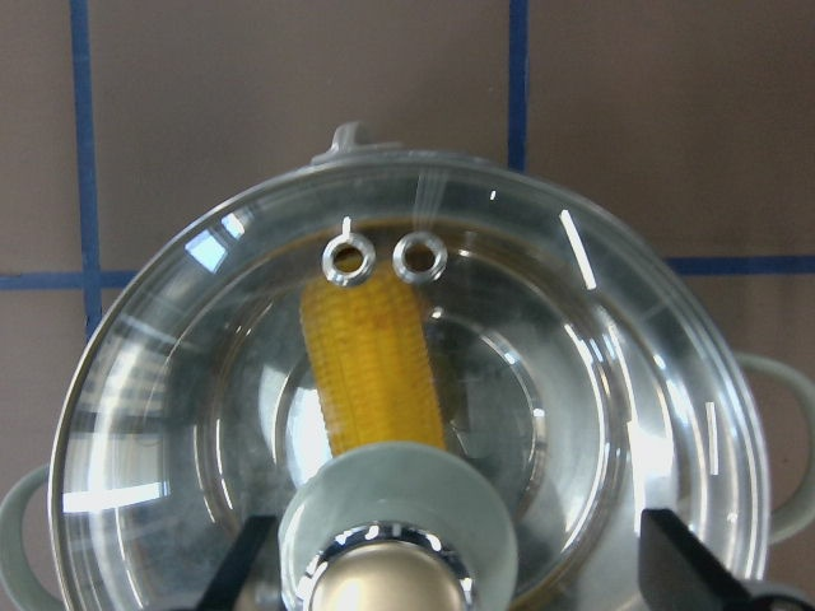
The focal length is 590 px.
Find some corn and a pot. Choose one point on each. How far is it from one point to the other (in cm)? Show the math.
Corn: at (363, 334), depth ≈ 24.2 cm
Pot: at (386, 293), depth ≈ 24.4 cm
Offset across the image ≈ 1.9 cm
Depth offset = 24.4 - 24.2 = 0.2 cm
Straight-line distance = √(offset across the image² + depth offset²) = √(1.9² + 0.2²) = 1.9 cm
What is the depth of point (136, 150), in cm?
33.3
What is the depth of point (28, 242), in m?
0.34
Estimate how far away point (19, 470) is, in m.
0.35
